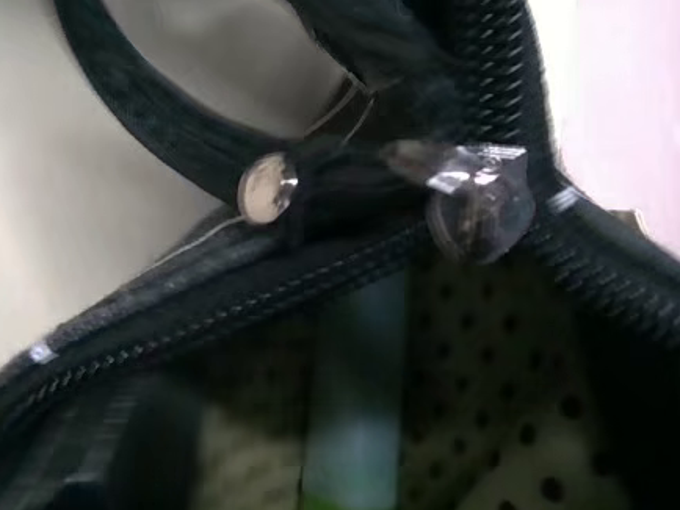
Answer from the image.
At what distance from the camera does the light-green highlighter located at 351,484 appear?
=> Somewhere near 91 millimeters.
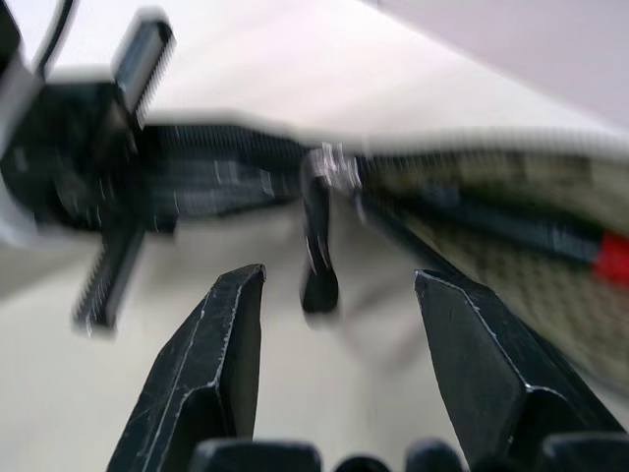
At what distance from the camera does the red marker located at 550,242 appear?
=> Somewhere near 165 millimeters.
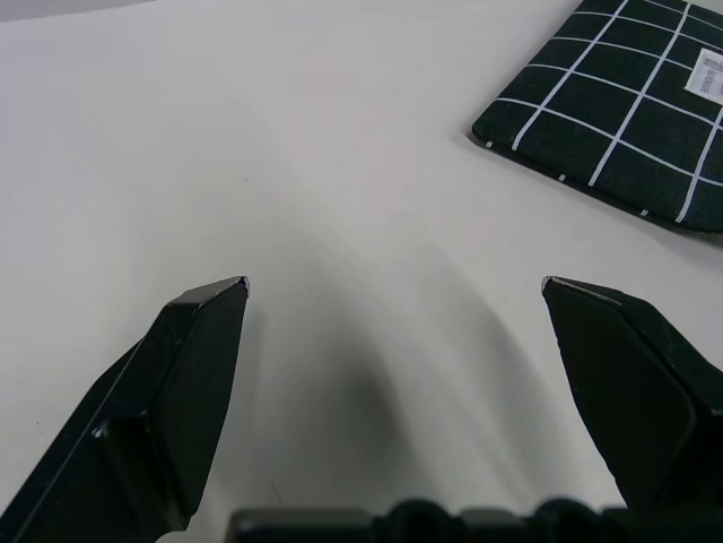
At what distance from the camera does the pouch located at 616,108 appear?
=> Somewhere near 205 millimeters.
